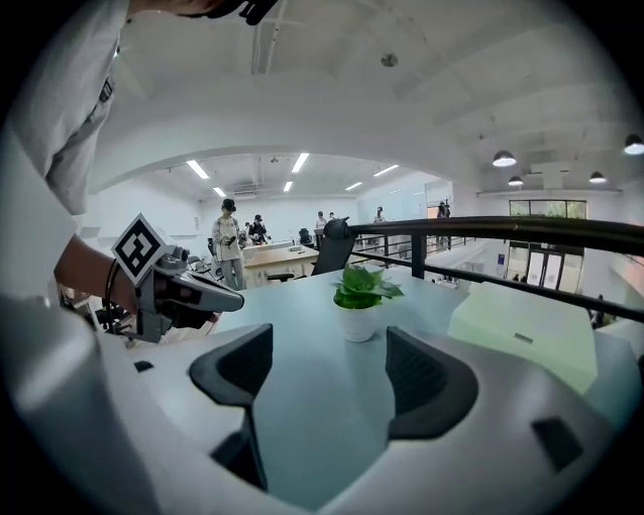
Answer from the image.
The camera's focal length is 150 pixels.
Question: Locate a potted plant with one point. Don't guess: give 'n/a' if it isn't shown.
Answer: (357,302)

